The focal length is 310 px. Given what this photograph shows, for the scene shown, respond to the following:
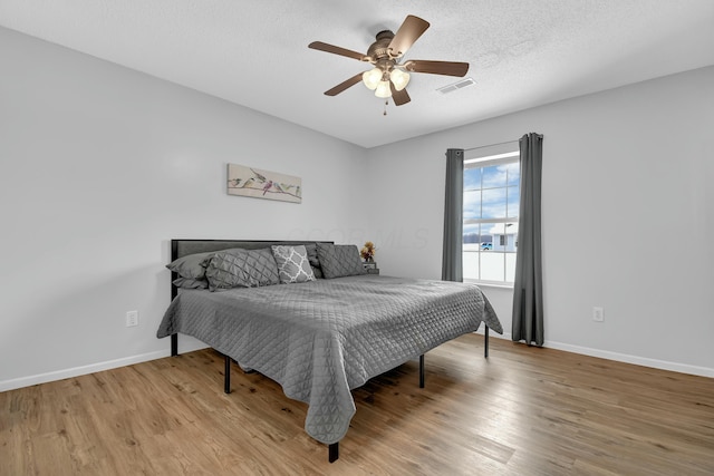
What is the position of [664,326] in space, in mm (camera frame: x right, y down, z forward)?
(2583, 741, 2617)

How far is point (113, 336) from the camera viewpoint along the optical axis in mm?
2531

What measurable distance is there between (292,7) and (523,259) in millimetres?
3025

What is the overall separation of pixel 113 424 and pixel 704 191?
446 centimetres

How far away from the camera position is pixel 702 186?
8.20 feet

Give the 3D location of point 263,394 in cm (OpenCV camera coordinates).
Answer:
(-64, 107, 214)

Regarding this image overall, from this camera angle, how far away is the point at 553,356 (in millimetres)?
2914

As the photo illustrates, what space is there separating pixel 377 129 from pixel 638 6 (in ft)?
8.56

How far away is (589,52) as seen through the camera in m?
2.31

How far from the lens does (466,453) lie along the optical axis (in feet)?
5.03

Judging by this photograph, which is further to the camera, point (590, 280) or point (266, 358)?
point (590, 280)

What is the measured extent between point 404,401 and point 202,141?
2.91 m

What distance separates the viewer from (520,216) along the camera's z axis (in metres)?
3.31

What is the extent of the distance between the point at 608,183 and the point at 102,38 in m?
4.32

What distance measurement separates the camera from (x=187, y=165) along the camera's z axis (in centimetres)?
296

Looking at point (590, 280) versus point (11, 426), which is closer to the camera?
point (11, 426)

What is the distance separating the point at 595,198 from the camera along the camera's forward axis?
2967 millimetres

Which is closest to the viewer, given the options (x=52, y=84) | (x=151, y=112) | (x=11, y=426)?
(x=11, y=426)

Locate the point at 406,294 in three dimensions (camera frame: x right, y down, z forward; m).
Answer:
(0.37, 0.42, 2.30)

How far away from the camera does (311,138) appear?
13.4 ft

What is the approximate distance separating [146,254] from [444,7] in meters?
2.94

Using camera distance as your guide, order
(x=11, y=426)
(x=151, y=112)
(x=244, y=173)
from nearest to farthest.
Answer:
(x=11, y=426), (x=151, y=112), (x=244, y=173)

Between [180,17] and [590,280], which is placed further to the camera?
[590,280]
